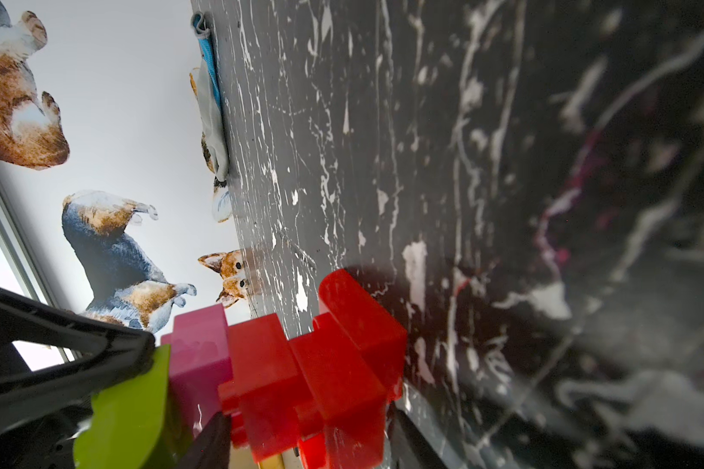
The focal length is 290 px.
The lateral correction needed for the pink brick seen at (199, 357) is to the left.
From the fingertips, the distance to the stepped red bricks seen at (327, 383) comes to 2.0 centimeters.
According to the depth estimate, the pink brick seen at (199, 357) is 9.7 centimeters from the camera.
